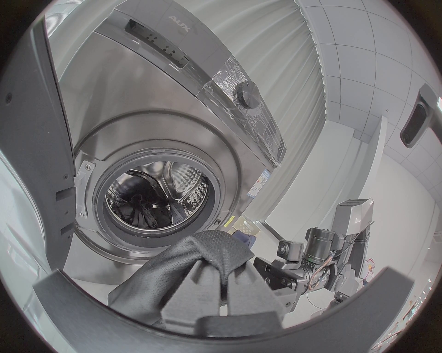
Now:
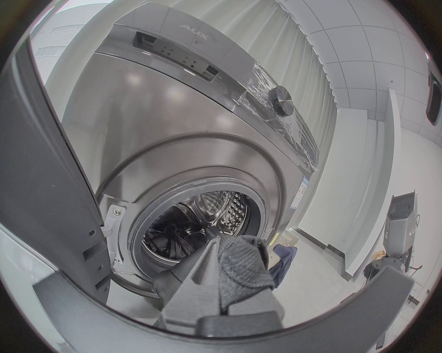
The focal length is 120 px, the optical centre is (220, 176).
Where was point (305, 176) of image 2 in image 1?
[266, 169]
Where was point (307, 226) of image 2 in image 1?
[273, 221]
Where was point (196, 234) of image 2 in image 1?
[161, 208]
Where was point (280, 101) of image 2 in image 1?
[244, 93]
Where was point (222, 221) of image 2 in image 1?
[188, 200]
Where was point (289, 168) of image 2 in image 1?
[248, 157]
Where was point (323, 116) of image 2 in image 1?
[308, 123]
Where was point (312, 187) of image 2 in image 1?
[284, 186]
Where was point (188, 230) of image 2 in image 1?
[154, 204]
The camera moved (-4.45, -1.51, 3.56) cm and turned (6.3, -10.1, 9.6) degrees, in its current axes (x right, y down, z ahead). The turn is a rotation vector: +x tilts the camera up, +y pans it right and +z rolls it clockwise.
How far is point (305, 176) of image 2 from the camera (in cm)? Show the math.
Same point in image 1: (266, 169)
Lens distortion: too large to triangulate
Depth by eye ≈ 32.6 cm
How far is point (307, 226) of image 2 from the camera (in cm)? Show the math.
Same point in image 1: (273, 221)
Lens distortion: too large to triangulate
Depth by eye ≈ 188.4 cm
